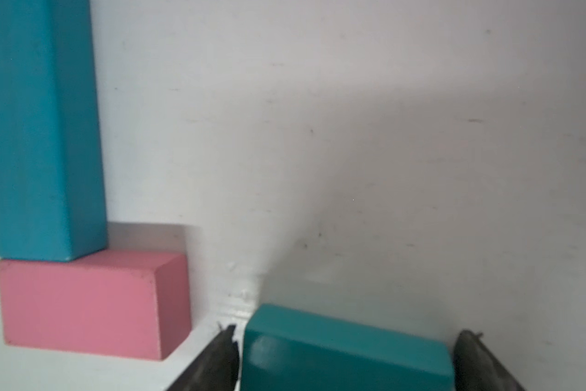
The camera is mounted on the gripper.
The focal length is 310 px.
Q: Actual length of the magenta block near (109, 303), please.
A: Approximately 6.1 cm.
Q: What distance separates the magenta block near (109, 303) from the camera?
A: It's 9.6 cm away.
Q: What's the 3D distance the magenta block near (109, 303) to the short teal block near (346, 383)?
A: About 7.6 cm, straight-line.
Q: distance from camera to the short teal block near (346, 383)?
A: Looks like 8.5 cm.
